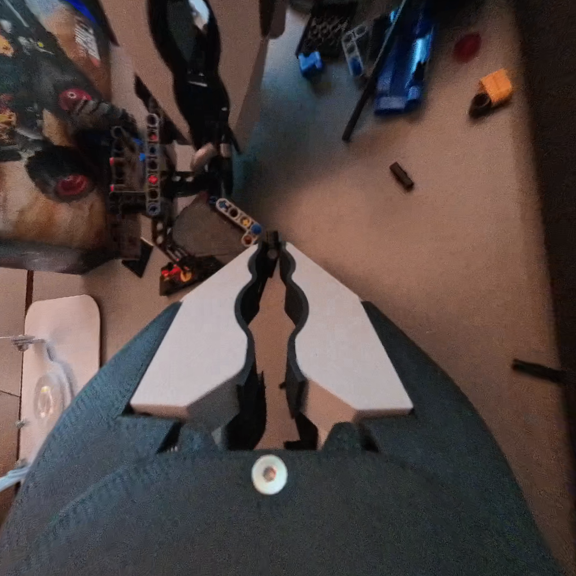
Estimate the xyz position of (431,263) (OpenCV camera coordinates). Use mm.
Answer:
(73, -13, 151)

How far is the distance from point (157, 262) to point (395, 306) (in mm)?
198

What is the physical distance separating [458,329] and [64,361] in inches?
14.59

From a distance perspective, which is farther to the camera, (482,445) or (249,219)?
(249,219)

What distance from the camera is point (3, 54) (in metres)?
0.207

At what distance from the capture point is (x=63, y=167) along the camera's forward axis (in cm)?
23.7

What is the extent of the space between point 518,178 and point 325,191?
9.4 cm

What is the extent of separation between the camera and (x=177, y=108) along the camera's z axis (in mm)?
139

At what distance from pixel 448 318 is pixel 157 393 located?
0.137 m

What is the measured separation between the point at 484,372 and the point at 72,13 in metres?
0.461

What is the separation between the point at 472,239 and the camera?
5.65 inches

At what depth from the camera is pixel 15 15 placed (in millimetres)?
219

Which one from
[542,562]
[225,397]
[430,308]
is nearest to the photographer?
[542,562]

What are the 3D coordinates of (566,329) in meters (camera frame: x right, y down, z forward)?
(0.109, 0.016, 0.120)

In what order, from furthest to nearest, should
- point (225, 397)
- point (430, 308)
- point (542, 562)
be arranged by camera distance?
point (430, 308) → point (225, 397) → point (542, 562)

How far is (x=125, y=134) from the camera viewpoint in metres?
0.161

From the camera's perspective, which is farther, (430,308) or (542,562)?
(430,308)

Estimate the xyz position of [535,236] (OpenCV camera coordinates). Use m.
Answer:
(0.110, -0.024, 0.133)

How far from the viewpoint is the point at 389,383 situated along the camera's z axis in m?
0.071

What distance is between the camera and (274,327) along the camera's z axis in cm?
19.1

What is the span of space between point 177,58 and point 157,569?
178 millimetres

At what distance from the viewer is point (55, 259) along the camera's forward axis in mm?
249
